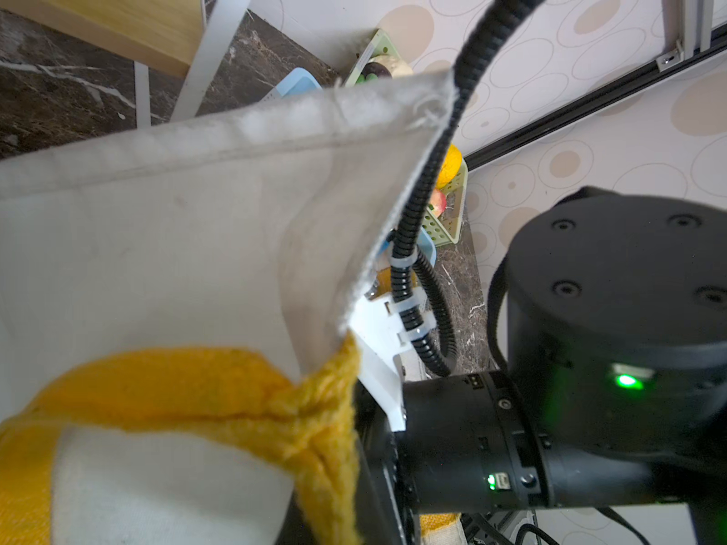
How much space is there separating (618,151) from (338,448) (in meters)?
0.900

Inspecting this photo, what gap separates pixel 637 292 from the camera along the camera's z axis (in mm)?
87

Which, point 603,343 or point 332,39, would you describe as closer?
point 603,343

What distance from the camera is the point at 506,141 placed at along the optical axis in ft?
2.754

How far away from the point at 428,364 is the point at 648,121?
829 millimetres

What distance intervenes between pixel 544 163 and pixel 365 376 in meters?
0.854

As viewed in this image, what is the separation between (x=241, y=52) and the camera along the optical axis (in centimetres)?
38.2

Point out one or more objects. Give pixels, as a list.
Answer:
- yellow handle (181,382)
- cloth (111,246)

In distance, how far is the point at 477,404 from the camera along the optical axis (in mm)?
146

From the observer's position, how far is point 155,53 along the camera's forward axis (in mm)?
140

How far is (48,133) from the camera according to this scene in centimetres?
22.0

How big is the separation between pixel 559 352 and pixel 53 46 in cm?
40.7

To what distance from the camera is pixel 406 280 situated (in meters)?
0.155

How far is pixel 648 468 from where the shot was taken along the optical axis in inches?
5.02

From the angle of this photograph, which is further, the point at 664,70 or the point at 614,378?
the point at 664,70

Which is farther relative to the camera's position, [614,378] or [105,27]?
[105,27]

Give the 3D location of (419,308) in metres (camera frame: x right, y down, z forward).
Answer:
(0.028, 0.018, 0.164)

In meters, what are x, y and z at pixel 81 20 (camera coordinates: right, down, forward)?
(-0.122, -0.102, 0.118)
